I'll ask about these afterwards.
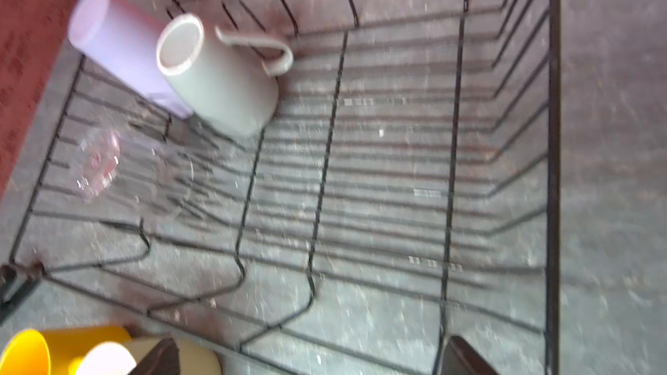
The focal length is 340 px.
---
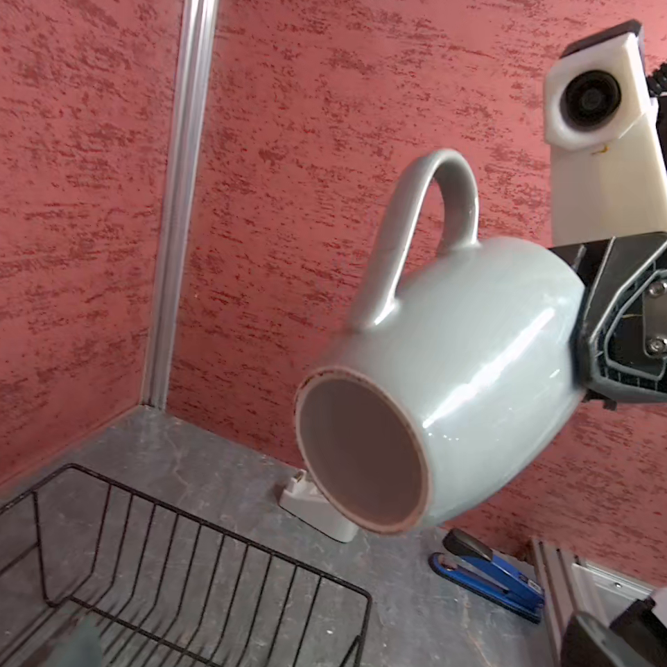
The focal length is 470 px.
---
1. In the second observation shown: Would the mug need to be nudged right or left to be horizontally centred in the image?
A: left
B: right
A
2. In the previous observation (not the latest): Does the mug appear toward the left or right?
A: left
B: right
A
